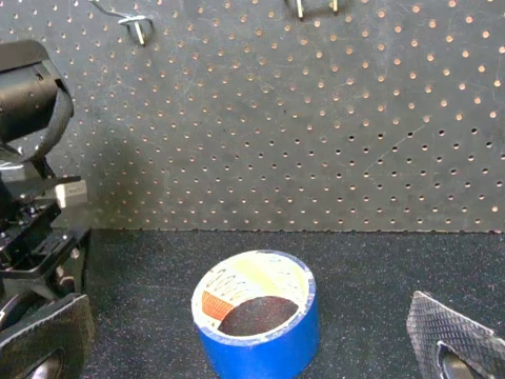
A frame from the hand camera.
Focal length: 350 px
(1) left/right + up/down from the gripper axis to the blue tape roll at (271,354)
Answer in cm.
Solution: It's 1.2 centimetres to the right and 12.2 centimetres down in the gripper's frame.
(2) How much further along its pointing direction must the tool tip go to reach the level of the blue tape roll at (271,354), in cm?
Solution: 7.2 centimetres.
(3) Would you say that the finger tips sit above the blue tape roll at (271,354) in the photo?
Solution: Yes.
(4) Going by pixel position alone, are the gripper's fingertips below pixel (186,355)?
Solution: No.
